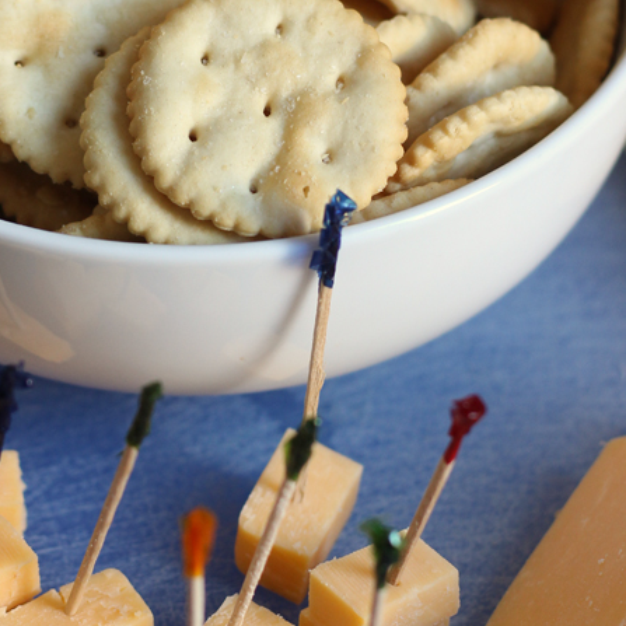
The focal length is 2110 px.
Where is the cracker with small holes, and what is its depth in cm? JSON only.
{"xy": [266, 107], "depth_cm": 37.7}
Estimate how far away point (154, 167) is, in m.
0.364
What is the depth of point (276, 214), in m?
0.363
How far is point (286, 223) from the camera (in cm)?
36.1
